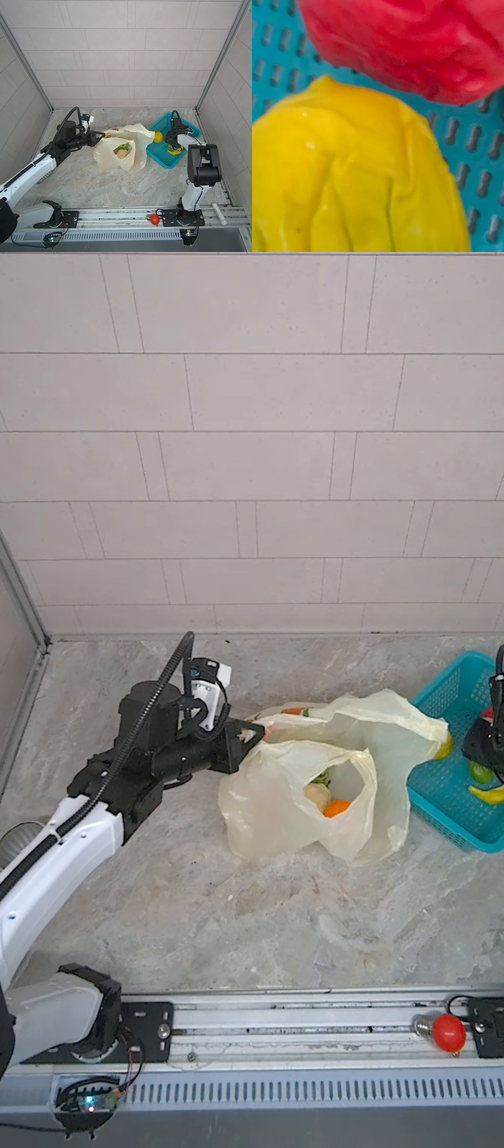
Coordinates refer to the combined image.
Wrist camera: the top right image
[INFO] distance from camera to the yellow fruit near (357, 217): 0.061 m.
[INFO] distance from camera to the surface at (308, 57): 0.133 m.
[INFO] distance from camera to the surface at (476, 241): 0.121 m.
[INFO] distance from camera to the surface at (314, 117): 0.065 m.
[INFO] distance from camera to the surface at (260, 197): 0.062 m.
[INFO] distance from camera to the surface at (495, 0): 0.060 m.
